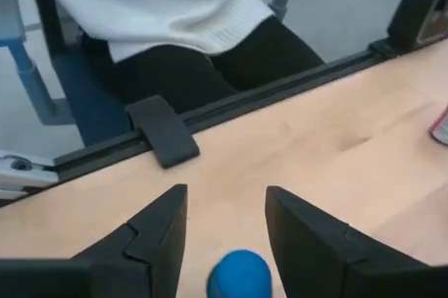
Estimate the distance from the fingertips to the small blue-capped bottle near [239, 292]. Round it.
Measured from the fingertips, the small blue-capped bottle near [239, 292] is 3 cm away.

